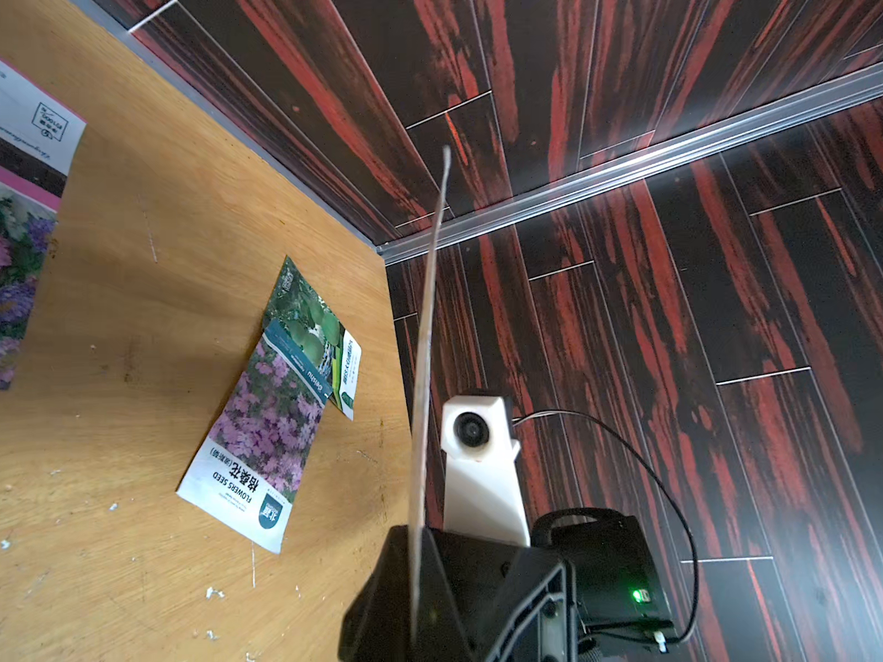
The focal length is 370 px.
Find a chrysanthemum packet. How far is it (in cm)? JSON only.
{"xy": [247, 465], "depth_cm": 31.3}
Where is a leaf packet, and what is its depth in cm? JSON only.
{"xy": [313, 327], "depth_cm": 45.3}
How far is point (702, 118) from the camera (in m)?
0.552
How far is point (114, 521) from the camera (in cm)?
21.8
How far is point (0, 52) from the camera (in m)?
0.215
